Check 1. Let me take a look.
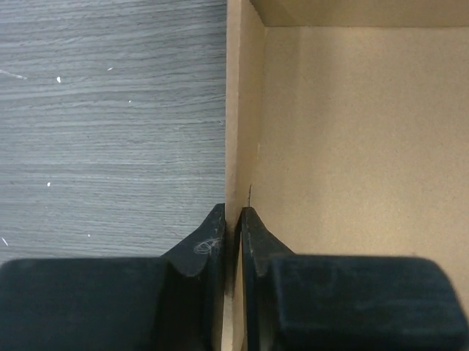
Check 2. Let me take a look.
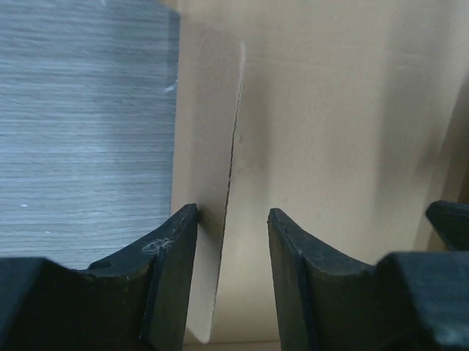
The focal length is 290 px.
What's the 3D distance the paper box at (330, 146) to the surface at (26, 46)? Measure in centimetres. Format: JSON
{"estimate_cm": 18.8}
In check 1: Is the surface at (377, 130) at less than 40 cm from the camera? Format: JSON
{"estimate": true}
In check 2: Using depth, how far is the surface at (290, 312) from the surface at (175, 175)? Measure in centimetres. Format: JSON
{"estimate_cm": 11.4}
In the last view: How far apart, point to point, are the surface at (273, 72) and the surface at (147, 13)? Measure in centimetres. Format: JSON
{"estimate_cm": 7.8}
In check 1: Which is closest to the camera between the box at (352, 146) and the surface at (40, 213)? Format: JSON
{"estimate": "box at (352, 146)"}
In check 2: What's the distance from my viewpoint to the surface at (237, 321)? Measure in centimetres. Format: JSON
{"estimate_cm": 23.6}
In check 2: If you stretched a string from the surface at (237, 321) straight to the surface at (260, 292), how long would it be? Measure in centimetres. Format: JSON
{"estimate_cm": 3.3}
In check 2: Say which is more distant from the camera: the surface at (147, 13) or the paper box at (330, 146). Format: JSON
{"estimate": "paper box at (330, 146)"}
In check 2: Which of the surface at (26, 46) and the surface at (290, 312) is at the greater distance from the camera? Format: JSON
{"estimate": "surface at (26, 46)"}
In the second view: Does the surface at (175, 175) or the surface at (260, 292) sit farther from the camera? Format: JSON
{"estimate": "surface at (260, 292)"}
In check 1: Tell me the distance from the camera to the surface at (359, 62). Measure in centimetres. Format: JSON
{"estimate_cm": 15.1}
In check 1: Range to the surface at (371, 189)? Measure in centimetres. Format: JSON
{"estimate_cm": 16.8}
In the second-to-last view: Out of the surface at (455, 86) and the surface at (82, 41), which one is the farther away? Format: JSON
{"estimate": "surface at (82, 41)"}
